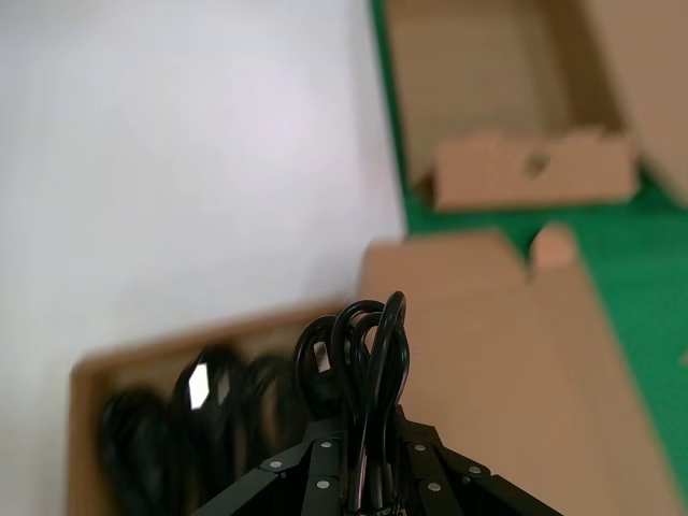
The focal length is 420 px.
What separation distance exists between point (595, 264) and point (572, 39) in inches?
9.08

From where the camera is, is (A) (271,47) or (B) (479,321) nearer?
(B) (479,321)

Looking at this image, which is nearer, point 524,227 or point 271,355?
point 271,355

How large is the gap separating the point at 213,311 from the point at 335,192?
0.145m

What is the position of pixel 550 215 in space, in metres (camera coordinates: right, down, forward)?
(0.194, -0.043, 0.397)

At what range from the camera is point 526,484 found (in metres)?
0.306

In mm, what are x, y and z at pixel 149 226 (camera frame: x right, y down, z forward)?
(-163, -29, 349)

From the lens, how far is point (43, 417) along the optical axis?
0.302 meters

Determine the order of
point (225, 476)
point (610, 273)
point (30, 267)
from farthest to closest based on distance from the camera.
1. point (610, 273)
2. point (30, 267)
3. point (225, 476)

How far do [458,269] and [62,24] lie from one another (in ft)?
1.399

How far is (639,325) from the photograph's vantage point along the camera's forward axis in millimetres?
374

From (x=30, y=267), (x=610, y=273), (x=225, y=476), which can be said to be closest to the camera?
(x=225, y=476)

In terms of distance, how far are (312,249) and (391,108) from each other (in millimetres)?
165

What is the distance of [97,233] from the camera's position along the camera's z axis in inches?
13.49

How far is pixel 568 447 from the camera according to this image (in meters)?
0.324

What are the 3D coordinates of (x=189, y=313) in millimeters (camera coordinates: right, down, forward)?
(-123, 41, 331)

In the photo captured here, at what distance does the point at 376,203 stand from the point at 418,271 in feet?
0.254

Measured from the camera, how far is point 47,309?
1.056ft

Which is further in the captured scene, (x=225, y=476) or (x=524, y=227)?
(x=524, y=227)

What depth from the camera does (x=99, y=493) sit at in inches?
10.78

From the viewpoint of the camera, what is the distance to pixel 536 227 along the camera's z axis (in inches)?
15.43

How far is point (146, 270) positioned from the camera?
13.30 inches

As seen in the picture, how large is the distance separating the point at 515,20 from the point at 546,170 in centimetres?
21.3
